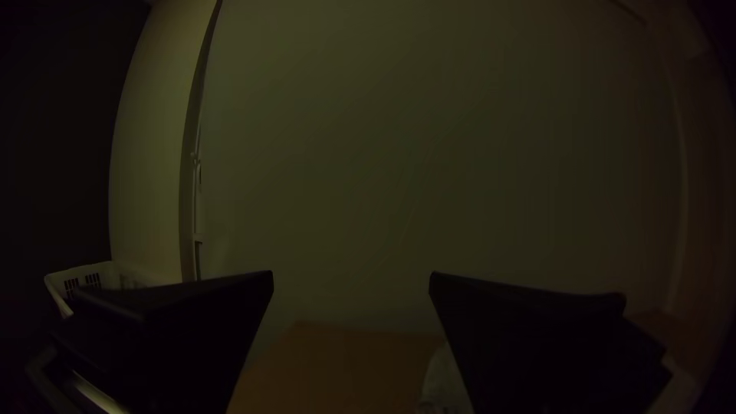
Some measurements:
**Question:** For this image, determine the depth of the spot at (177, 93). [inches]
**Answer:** 25.9 in

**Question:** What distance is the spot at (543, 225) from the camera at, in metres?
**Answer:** 0.533 m

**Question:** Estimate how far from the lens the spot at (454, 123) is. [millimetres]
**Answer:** 558 mm

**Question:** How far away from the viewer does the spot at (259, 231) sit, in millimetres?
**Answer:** 639 mm

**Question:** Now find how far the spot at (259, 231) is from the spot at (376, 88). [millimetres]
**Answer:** 453 mm

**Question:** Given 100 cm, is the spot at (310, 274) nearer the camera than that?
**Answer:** Yes

